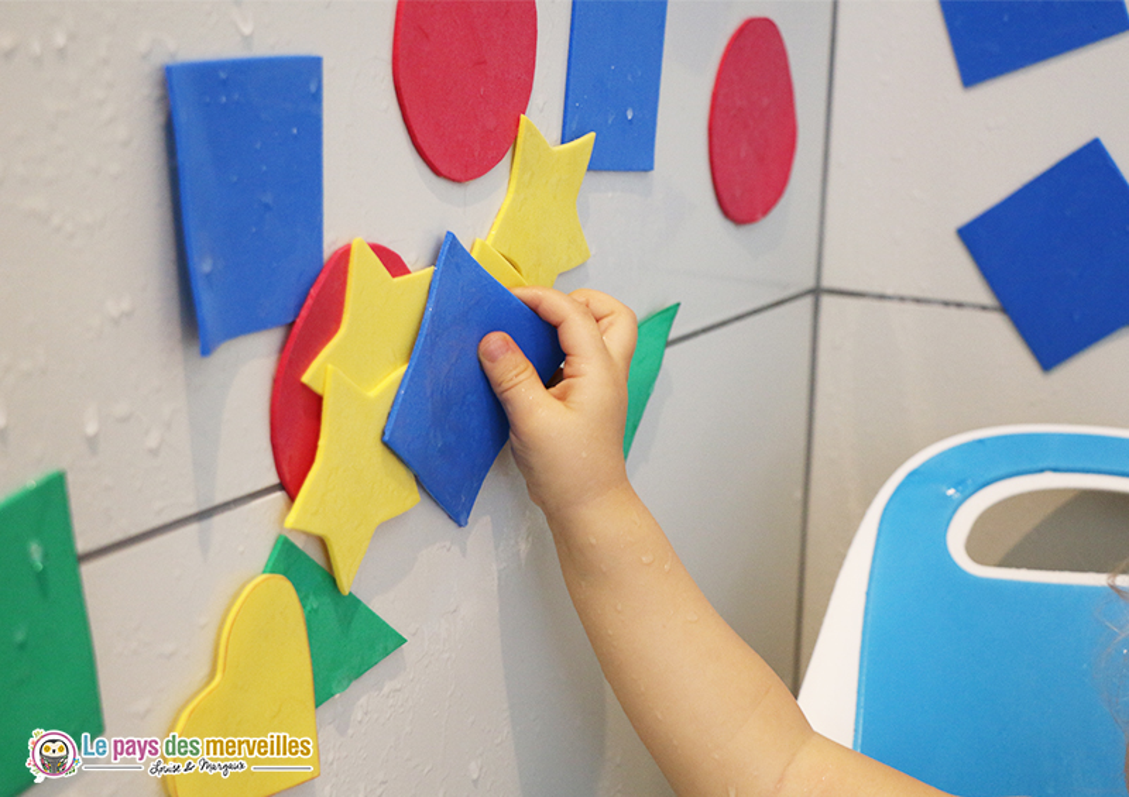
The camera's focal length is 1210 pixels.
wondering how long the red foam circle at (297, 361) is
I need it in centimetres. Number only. 7.7
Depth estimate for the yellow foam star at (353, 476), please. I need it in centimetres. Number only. 39.2
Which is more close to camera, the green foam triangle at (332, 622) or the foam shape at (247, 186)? foam shape
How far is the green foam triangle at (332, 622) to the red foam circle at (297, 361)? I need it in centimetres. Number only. 9.1
